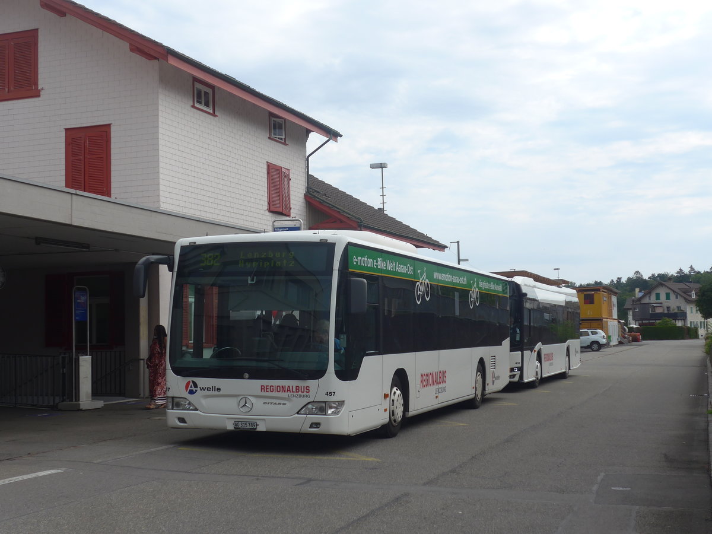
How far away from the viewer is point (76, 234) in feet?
47.9

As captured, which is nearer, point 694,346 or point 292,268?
point 292,268

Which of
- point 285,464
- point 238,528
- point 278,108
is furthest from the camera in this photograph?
point 278,108

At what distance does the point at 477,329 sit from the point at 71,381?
8.71m

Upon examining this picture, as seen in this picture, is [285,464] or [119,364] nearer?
[285,464]

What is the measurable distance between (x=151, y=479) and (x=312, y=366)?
2.38m

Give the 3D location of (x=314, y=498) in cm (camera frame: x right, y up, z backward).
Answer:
(-38, -209, -754)

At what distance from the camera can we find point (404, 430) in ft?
42.3

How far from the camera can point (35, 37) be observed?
21.3 m

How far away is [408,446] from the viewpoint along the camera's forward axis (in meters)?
11.0

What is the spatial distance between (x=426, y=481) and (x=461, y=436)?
3.80 meters

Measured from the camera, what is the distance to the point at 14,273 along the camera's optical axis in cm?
2111

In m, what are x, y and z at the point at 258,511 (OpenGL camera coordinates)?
(-0.81, -2.04, -6.95)

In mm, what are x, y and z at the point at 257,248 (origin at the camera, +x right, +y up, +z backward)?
(-1246, 228, -10500)

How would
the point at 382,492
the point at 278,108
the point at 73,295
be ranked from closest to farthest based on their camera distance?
the point at 382,492 → the point at 73,295 → the point at 278,108

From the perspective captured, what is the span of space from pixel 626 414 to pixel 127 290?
1129 centimetres

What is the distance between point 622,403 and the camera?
58.2ft

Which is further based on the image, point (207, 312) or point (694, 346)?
point (694, 346)

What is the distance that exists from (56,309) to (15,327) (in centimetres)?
142

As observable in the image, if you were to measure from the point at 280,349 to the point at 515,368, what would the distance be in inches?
473

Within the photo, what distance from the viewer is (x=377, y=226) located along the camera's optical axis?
28219 millimetres

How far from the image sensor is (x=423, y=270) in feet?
43.8

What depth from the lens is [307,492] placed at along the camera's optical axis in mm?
7797
